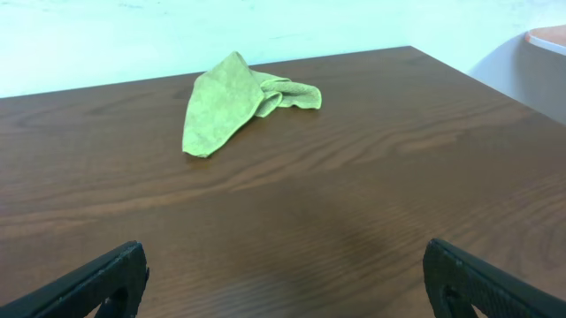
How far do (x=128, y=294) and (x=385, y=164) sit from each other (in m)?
0.328

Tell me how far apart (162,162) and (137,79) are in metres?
0.290

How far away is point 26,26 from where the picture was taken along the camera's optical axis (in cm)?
47.5

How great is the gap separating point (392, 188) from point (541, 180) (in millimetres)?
182

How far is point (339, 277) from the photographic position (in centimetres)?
24.8

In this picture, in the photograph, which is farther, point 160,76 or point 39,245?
point 160,76

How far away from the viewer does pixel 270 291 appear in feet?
0.783

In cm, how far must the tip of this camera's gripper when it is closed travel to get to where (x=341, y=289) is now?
17.2

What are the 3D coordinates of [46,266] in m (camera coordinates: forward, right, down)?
(0.258, -0.212, 0.099)

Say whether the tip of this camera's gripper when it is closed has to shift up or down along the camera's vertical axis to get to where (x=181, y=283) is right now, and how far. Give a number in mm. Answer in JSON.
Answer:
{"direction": "down", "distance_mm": 73}

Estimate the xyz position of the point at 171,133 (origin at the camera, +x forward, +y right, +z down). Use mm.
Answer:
(417, -159, -35)

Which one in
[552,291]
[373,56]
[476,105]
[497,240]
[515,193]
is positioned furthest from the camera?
[373,56]

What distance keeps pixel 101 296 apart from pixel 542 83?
1167 mm

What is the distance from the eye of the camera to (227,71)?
0.448 m

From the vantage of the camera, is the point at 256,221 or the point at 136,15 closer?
the point at 256,221

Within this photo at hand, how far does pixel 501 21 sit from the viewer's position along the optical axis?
2.361ft

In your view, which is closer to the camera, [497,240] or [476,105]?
[497,240]

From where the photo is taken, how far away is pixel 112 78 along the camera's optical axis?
555mm

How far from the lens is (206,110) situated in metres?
0.417

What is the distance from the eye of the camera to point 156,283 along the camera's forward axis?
0.245 m

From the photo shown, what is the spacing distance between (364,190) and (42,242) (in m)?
0.335

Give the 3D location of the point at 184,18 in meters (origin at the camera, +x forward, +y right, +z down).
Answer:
(0.526, -0.177, -0.256)

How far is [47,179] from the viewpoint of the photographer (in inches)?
13.62

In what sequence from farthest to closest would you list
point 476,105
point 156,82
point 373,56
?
point 373,56 → point 156,82 → point 476,105

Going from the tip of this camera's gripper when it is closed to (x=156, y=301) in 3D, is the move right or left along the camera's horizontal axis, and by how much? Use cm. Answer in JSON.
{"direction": "left", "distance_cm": 10.1}

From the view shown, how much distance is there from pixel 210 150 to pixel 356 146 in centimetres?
19.6

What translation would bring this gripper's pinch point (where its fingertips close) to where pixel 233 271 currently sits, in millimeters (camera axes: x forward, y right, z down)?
(158, -41, 66)
